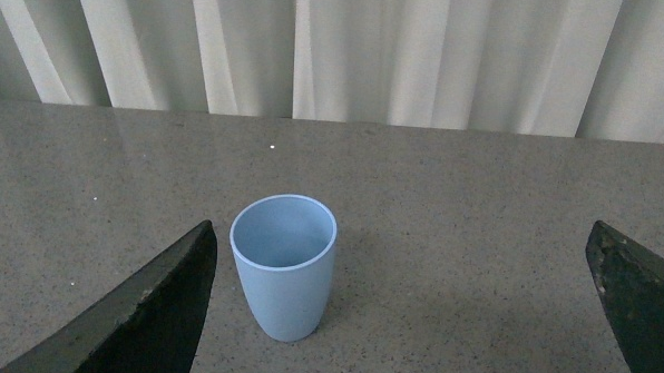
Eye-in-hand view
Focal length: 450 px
Query: How far away is the blue cup from the hand's fingertips?
1: 0.14 m
2: 0.30 m
Result: 2
